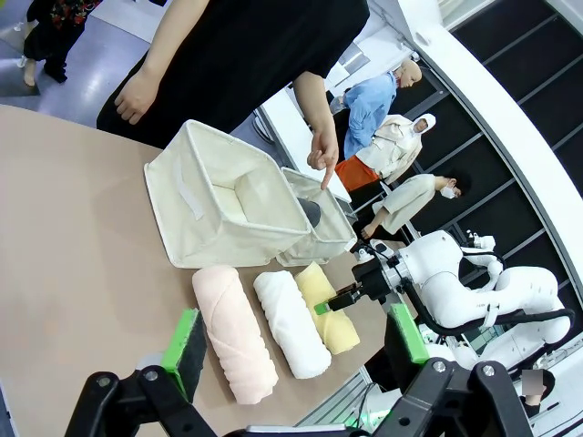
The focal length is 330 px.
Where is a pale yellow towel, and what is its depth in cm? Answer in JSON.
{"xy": [337, 331], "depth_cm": 69.3}
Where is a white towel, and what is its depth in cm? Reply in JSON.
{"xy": [294, 331], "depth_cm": 57.1}
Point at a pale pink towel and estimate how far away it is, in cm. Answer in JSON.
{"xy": [230, 319], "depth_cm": 46.0}
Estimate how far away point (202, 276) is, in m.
0.489
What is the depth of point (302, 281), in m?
0.743
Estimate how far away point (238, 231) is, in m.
0.501
